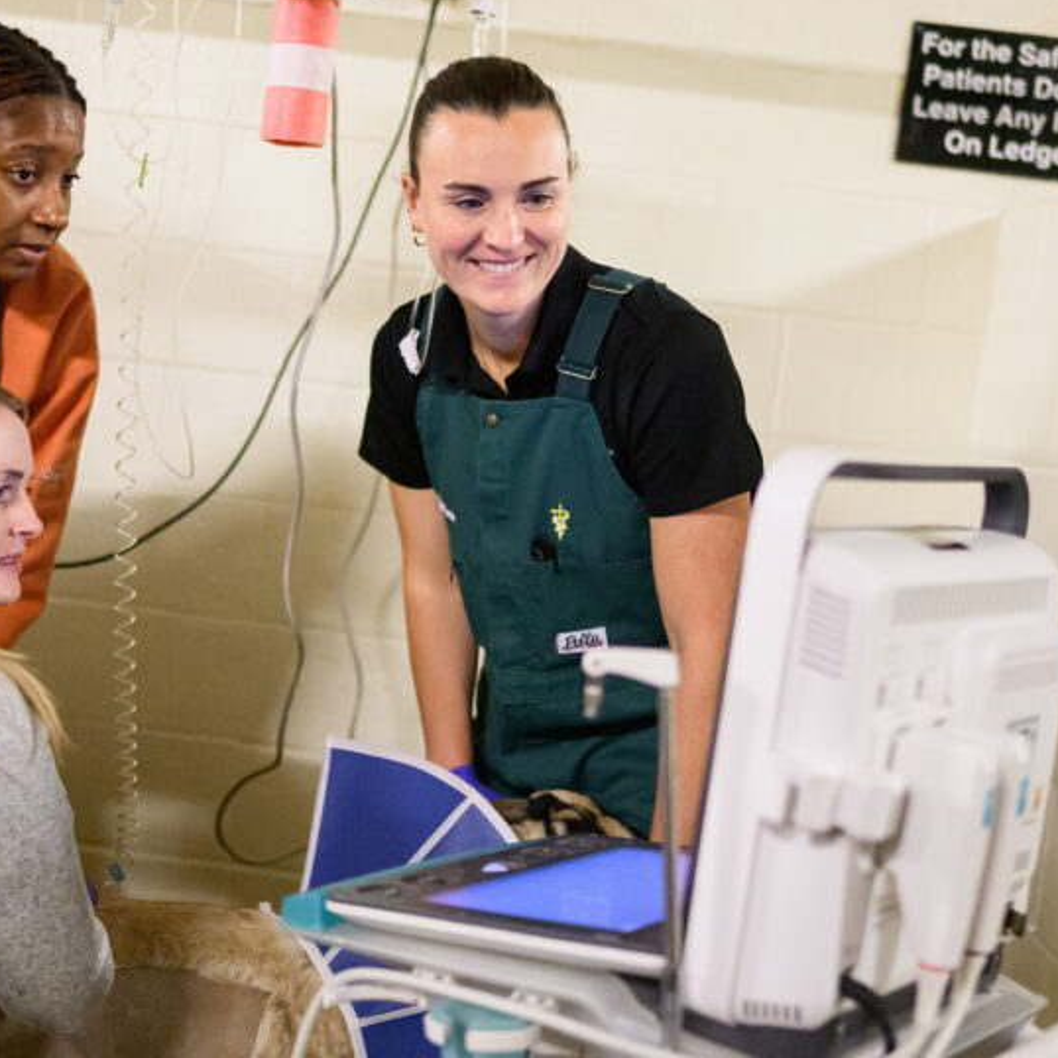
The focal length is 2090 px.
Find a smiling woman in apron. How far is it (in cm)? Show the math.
Location: (547, 463)
Opposite edges: (488, 63), (608, 813)
Size in the image = √((608 − 488)² + (813 − 63)²) = 760 px
True size ≈ 74.4 cm
Distance from the camera = focal length × true size ÷ size in the image = 2090 × 74.4 ÷ 760 = 204.6 cm
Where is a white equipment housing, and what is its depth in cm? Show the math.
Location: (860, 744)
Opposite edges: (783, 1027), (952, 470)
Size in the image = √((952 − 783)² + (1027 − 470)²) = 582 px
True size ≈ 37.2 cm
Distance from the camera = focal length × true size ÷ size in the image = 2090 × 37.2 ÷ 582 = 133.6 cm
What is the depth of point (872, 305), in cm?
266.8
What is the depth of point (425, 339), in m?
2.160
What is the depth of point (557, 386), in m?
2.028
